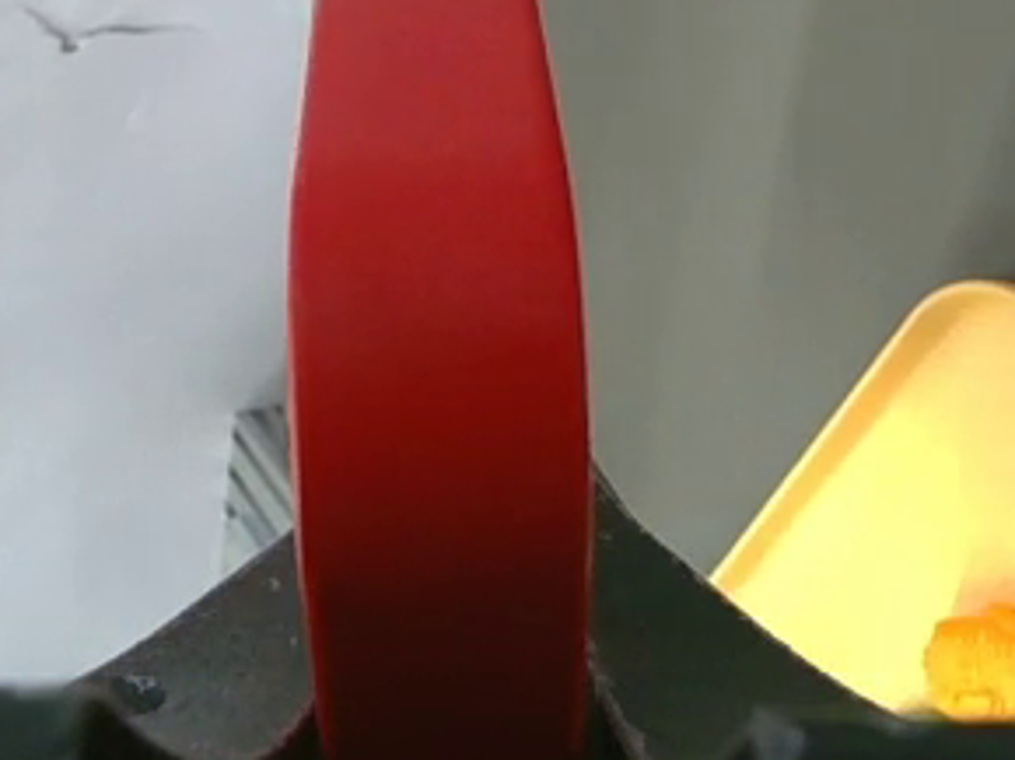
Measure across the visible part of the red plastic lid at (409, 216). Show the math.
Physical size ≈ 1.3 cm
Edges: (292, 222), (571, 208)
Size in the image = sqrt((571 - 292)^2 + (222 - 208)^2) = 279 px
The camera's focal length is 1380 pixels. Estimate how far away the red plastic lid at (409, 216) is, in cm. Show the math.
Distance from the camera = focal length * physical size / size in the image = 1380 * 1.3 / 279 = 6.4 cm
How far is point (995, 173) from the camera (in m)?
0.371
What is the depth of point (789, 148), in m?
0.440
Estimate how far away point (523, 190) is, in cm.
6.5
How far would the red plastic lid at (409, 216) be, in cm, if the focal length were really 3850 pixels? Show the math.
Distance from the camera = focal length * physical size / size in the image = 3850 * 1.3 / 279 = 17.9 cm
